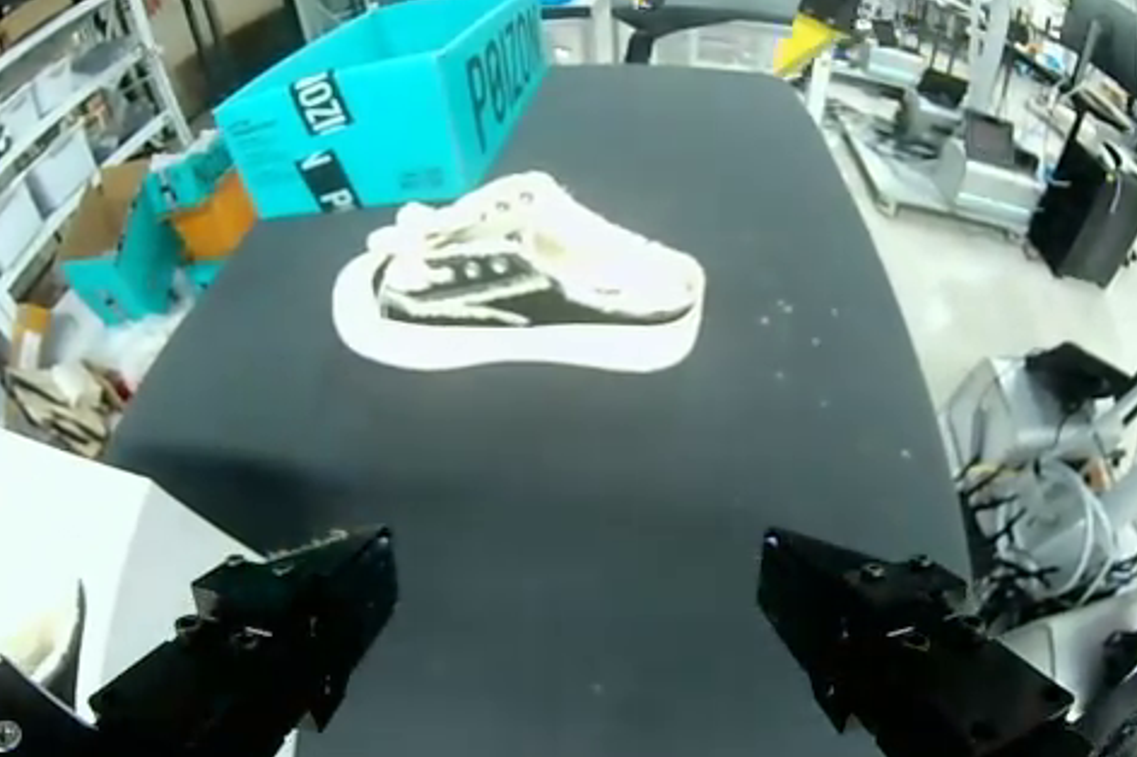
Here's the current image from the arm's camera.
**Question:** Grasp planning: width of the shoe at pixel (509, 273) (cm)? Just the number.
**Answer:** 12.3

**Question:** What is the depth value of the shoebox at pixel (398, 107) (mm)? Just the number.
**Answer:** 395

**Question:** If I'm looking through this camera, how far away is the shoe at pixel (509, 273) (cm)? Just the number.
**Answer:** 27.8

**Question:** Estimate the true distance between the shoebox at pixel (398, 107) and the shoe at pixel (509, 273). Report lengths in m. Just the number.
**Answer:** 0.250

